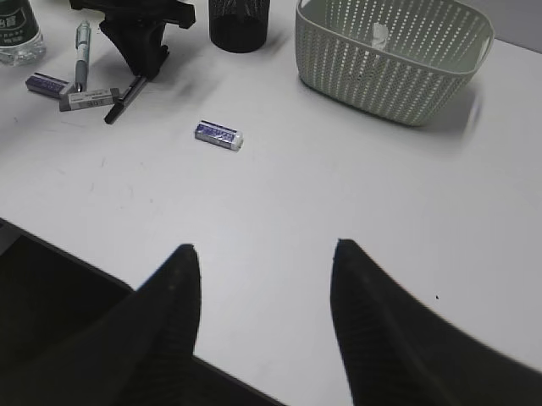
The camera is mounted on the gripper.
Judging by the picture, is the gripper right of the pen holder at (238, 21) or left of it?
right
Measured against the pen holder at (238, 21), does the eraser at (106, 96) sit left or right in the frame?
left
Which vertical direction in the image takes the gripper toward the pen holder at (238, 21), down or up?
up
